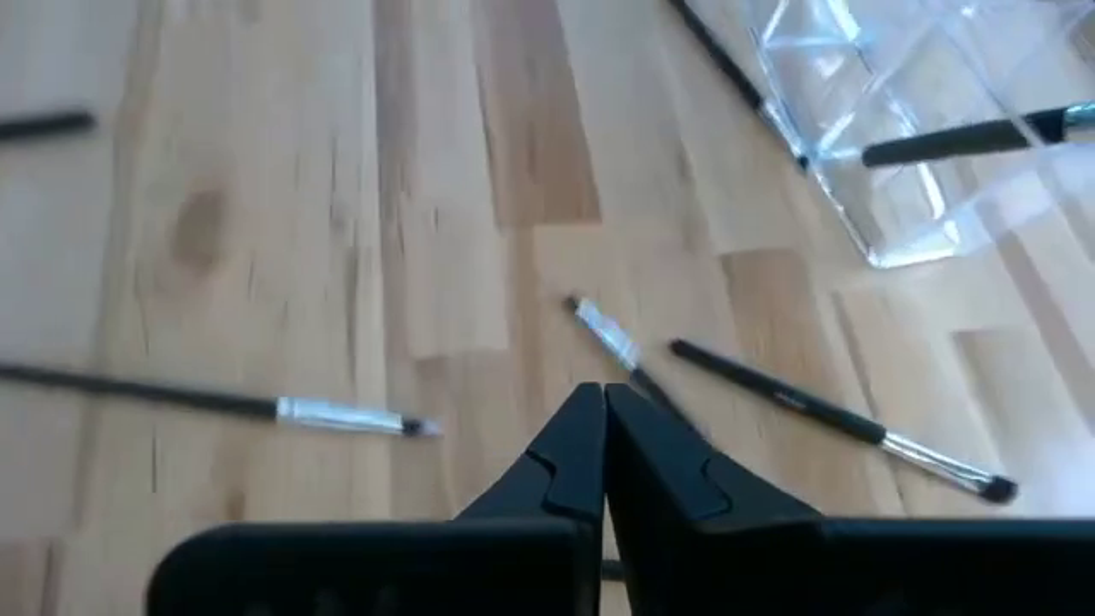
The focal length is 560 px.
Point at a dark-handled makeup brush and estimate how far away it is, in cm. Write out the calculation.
Location: (986, 485)
Edge pixels: (671, 349), (1014, 496)
Apparent span = √((1014 - 671)² + (496 - 349)²) = 373 px
True span ≈ 13.2 cm
Depth = focal length · true span / apparent span = 560 · 13.2 / 373 = 19.8 cm
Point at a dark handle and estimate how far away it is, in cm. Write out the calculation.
Location: (804, 402)
Edge pixels: (671, 345), (883, 438)
Apparent span = √((883 - 671)² + (438 - 345)²) = 232 px
True span ≈ 8.4 cm
Depth = focal length · true span / apparent span = 560 · 8.4 / 232 = 20.3 cm
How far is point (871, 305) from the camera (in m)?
0.226
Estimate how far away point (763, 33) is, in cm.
28.0
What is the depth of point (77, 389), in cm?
17.5
